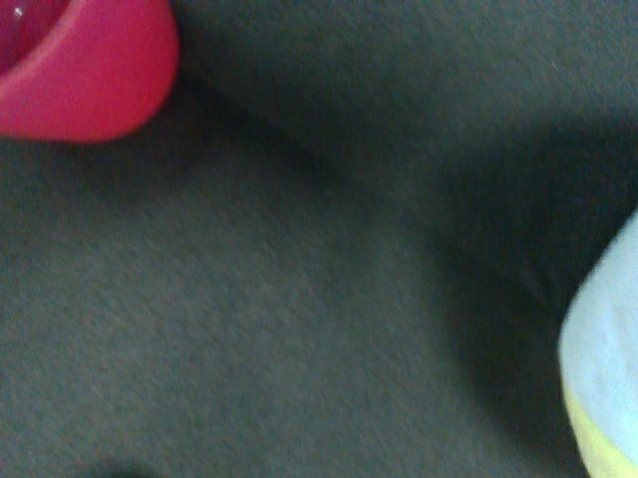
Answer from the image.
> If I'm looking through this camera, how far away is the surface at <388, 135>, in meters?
0.188 m.
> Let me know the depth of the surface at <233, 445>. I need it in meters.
0.190 m.
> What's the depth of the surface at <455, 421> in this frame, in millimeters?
188 mm.
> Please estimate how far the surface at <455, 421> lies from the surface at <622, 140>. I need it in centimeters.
10.0 cm.
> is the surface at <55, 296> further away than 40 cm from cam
Nope.
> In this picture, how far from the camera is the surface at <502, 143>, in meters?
0.187 m.
